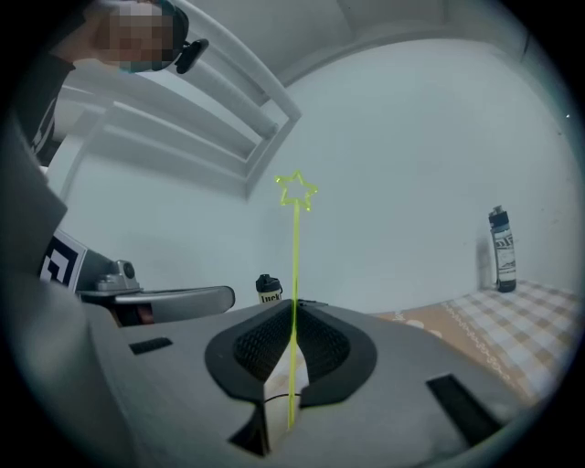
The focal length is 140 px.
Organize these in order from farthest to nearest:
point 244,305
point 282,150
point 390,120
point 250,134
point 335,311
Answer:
point 250,134 → point 282,150 → point 244,305 → point 390,120 → point 335,311

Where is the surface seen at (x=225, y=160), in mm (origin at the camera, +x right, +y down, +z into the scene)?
(-472, -496, 838)

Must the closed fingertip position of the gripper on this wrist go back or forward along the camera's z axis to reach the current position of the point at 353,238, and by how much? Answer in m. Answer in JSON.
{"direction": "forward", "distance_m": 0.415}

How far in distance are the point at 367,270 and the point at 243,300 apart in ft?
2.12

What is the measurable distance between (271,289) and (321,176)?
21.01 inches

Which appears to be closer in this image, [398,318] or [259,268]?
[398,318]

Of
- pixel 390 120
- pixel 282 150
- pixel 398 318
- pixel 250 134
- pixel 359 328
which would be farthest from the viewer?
pixel 250 134

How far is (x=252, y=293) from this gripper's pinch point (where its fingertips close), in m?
0.76

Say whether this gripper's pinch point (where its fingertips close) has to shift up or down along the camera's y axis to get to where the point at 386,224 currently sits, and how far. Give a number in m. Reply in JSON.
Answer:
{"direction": "up", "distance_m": 0.081}

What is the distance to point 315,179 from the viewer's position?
0.64 m

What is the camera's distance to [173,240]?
19.64 inches

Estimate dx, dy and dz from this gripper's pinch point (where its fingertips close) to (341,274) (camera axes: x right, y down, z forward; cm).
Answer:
(20.2, 12.1, 42.6)

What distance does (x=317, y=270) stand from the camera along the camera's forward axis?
59.0 cm

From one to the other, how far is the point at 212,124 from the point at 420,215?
1.21 m

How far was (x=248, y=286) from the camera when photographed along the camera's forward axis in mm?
751

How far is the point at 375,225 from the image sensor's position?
0.48m

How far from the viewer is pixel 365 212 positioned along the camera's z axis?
505 mm

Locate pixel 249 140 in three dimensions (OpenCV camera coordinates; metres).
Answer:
(-0.323, -0.682, 0.892)

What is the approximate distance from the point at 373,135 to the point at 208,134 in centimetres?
99.4

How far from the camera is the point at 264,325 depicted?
0.234 feet

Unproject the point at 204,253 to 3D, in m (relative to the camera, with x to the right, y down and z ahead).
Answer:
(-0.438, 0.106, 0.606)

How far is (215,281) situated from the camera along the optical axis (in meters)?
0.61

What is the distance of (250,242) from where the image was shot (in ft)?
2.80

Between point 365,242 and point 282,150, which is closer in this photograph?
point 365,242

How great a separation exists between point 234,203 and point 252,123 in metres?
0.53

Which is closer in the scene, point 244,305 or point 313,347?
point 313,347

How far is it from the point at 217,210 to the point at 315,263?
0.60 meters
